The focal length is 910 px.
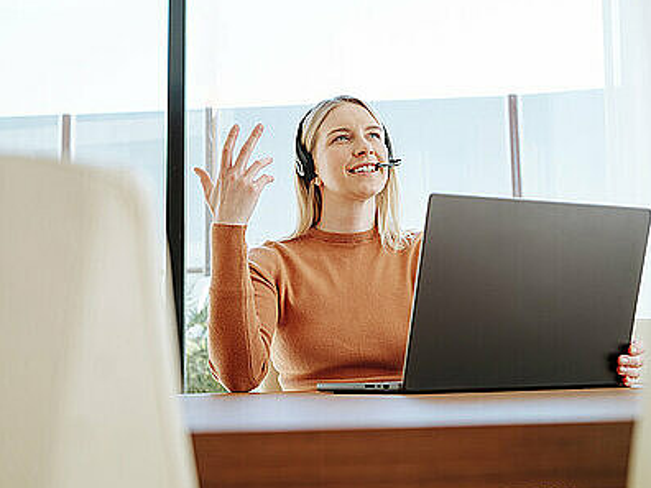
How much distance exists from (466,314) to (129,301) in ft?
2.06

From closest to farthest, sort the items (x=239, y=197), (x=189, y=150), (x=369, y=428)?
1. (x=369, y=428)
2. (x=239, y=197)
3. (x=189, y=150)

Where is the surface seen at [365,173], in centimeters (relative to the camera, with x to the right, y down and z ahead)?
(9, -15, 193)

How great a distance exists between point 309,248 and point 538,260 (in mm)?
848

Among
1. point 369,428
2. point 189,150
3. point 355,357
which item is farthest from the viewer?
point 189,150

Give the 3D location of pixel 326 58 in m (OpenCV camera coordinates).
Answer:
(0.00, -0.57, 2.75)

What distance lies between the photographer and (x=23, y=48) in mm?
2711

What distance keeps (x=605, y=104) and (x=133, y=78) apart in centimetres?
141

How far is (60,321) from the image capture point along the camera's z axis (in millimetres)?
527

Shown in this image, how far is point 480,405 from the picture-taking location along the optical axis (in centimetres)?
92

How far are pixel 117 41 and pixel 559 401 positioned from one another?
2126 millimetres

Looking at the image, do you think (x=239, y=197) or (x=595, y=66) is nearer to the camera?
(x=239, y=197)

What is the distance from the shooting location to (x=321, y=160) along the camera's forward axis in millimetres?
1999

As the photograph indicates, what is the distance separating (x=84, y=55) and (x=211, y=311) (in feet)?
4.70

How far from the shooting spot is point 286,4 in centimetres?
276

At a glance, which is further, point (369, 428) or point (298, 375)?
point (298, 375)

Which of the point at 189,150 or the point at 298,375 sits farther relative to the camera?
the point at 189,150

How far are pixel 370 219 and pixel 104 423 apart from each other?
4.84 ft

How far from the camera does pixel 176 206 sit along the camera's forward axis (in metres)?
2.65

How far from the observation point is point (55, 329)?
53cm

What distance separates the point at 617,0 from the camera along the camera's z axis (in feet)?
8.87

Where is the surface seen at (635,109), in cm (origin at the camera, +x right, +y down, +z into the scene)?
(92, -40, 264)

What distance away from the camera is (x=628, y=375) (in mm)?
1220
